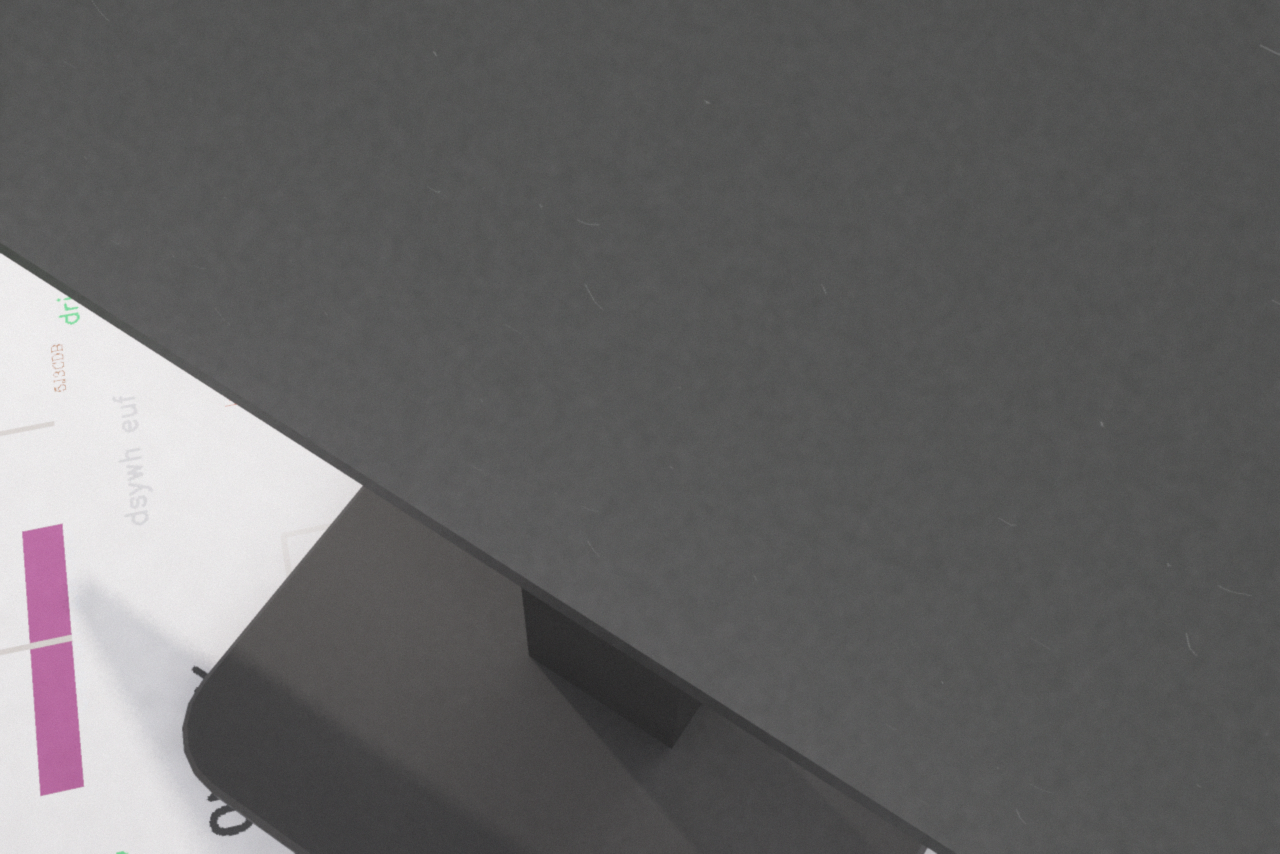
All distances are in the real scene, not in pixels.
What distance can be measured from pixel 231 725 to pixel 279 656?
26mm

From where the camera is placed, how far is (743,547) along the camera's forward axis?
32.0 centimetres

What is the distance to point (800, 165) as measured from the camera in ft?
0.689

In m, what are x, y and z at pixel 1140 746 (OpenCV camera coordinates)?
(0.089, 0.057, 0.286)

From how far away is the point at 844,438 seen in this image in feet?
0.855

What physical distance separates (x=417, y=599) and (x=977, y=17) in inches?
15.20

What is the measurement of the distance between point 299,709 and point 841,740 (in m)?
0.206

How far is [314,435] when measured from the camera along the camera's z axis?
431 millimetres

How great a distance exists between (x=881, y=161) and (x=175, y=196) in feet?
0.664

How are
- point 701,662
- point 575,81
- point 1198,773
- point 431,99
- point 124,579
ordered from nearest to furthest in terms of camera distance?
point 575,81, point 431,99, point 1198,773, point 701,662, point 124,579

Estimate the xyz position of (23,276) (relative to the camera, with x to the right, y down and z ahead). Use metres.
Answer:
(-0.227, -0.055, 0.592)

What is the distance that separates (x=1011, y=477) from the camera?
240 mm

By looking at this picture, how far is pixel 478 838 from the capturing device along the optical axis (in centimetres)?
49.3

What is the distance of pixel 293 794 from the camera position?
0.498 meters

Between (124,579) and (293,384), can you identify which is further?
(124,579)

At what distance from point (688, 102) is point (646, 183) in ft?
0.078

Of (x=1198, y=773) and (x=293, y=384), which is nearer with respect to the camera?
(x=1198, y=773)

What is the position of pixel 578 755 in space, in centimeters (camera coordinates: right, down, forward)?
(-1.9, 10.3, 50.6)

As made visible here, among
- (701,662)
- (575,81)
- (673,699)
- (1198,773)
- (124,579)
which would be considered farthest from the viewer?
(124,579)

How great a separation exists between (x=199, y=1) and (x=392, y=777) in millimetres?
291

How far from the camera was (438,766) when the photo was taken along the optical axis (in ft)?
1.650

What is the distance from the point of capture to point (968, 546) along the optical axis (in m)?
0.265

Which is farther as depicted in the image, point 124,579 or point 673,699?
point 124,579
